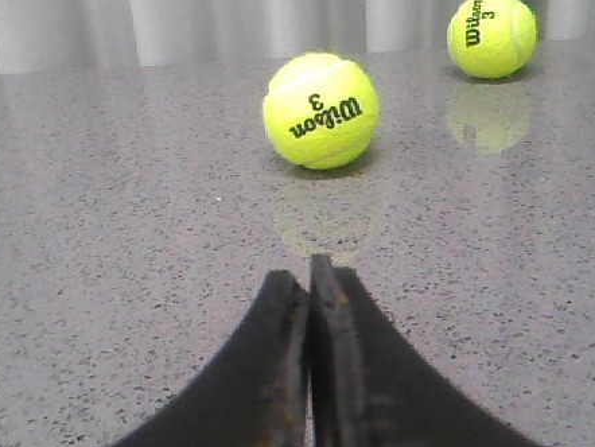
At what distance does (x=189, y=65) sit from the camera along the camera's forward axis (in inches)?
26.39

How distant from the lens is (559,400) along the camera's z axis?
218mm

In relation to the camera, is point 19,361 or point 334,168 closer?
point 19,361

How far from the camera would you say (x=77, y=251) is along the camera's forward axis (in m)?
0.338

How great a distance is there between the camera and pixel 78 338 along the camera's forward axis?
273 mm

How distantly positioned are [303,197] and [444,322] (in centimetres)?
13.3

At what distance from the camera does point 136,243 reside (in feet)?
1.112

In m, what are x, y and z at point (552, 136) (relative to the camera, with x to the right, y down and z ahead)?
(0.159, -0.054, 0.407)

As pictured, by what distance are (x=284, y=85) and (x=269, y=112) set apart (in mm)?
18

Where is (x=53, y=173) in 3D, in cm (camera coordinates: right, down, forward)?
(-16.1, -3.4, 43.8)

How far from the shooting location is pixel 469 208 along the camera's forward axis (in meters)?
0.337

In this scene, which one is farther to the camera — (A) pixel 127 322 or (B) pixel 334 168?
(B) pixel 334 168

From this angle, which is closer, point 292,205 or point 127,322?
point 127,322

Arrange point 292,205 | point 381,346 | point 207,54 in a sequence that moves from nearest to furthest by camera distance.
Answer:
1. point 381,346
2. point 292,205
3. point 207,54

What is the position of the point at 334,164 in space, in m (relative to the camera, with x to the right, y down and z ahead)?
(0.022, -0.034, 0.383)

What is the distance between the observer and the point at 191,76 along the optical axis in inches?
24.90

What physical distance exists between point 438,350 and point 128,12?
517 mm

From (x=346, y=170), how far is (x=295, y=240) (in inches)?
3.38

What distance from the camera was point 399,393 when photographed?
0.259ft

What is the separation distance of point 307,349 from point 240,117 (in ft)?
1.336

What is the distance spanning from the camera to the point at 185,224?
35.2cm

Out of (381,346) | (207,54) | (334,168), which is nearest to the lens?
(381,346)

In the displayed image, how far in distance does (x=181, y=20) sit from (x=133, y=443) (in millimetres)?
630
